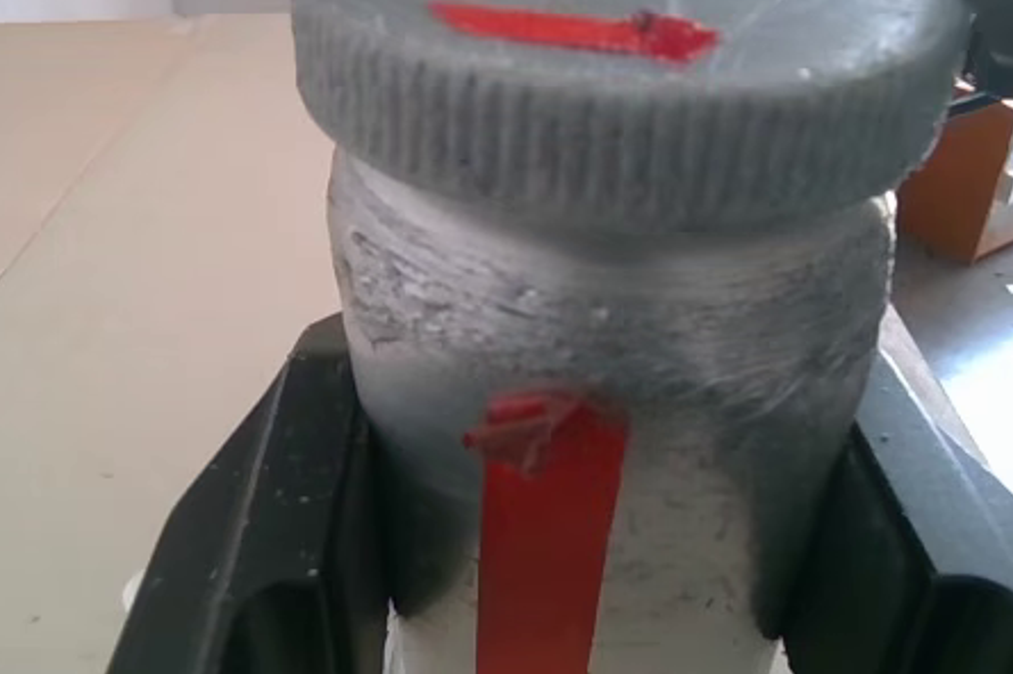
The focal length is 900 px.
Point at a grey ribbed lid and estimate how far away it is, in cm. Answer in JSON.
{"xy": [586, 133], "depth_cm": 5.1}
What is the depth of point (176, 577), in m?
0.060
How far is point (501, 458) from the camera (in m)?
0.061
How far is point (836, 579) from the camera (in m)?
0.071
